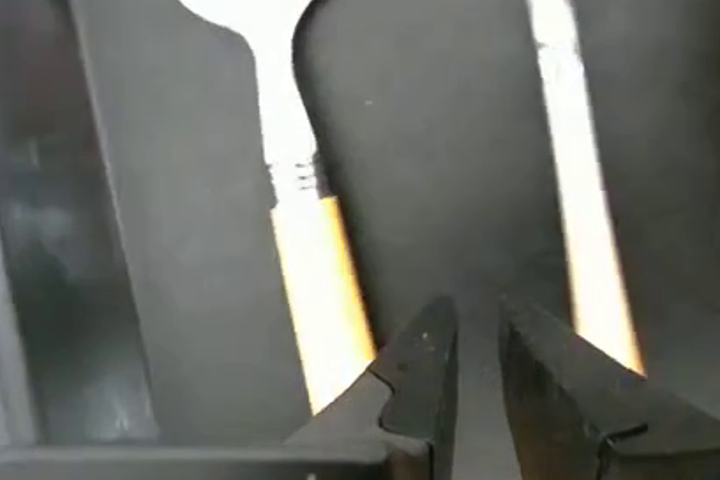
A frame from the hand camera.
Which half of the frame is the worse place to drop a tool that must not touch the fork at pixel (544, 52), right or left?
right
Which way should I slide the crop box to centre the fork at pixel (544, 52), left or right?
right
